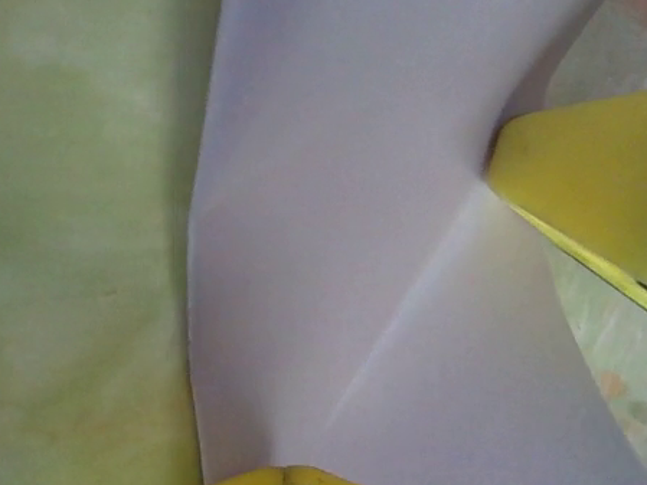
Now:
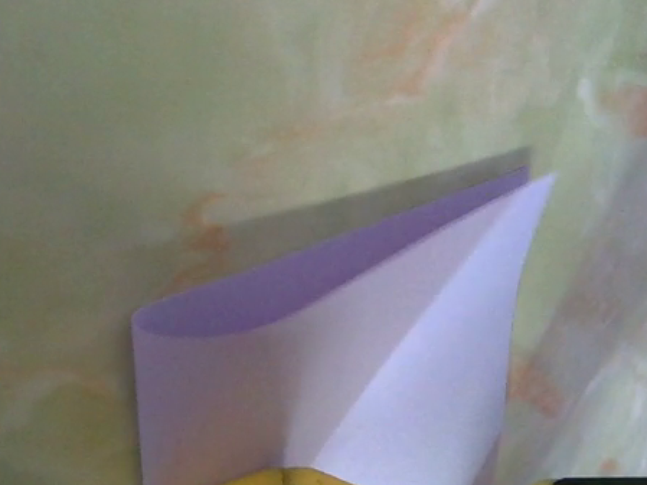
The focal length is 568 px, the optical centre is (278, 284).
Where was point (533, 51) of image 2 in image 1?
out of view
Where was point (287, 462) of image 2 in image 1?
moved
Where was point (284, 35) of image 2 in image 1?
out of view
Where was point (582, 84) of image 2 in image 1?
out of view
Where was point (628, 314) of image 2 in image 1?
out of view
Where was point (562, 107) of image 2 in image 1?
out of view
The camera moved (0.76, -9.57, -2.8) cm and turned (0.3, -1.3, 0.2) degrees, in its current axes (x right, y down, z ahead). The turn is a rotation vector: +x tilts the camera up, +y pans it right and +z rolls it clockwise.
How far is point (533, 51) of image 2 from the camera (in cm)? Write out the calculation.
Same point in image 1: out of view, so can't triangulate
Depth by eye ≈ 11.1 cm
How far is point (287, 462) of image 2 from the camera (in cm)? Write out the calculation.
Same point in image 1: it moved, so can't triangulate
Depth by eye ≈ 9.4 cm
